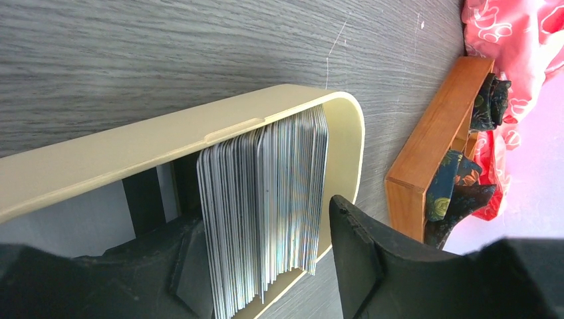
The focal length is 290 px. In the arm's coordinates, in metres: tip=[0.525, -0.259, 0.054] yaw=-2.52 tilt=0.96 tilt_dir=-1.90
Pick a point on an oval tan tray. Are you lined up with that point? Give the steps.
Oval tan tray: pixel (133, 159)
Where the gripper would land, going straight down: (277, 195)
Gap right in the image ≈ -0.071 m
Gap up in the image ≈ 0.043 m
Image right, in the arm's axes = (cos(yaw), sin(yaw)) = (cos(-2.52), sin(-2.52)) = (-0.813, -0.582)
Image up, in the arm's axes = (-sin(yaw), cos(yaw)) = (0.582, -0.813)
Move = gap right × image right + gap up × image up = -0.071 × (-0.813, -0.582) + 0.043 × (0.582, -0.813) = (0.083, 0.006) m
New position = tip + move = (0.525, -0.259) + (0.083, 0.006) = (0.608, -0.253) m
Distance to move = √(0.083² + 0.006²) = 0.083 m
Lined up (within 0.02 m)? 0.083 ≥ 0.02, so no
